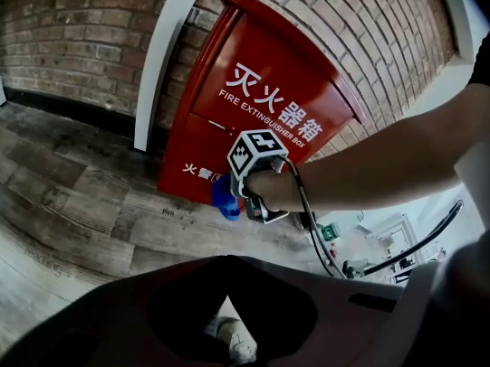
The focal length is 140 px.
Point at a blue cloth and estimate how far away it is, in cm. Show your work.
Pixel: (223, 200)
Endpoints: (218, 180), (229, 220)
Size in the image = √((229 - 218)² + (220 - 180)²) = 41 px
True size ≈ 11.8 cm
Depth = focal length × true size / size in the image = 140 × 11.8 / 41 = 40.3 cm
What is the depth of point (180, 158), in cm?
34.2
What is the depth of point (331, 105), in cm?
21.0
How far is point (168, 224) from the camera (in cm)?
42.2
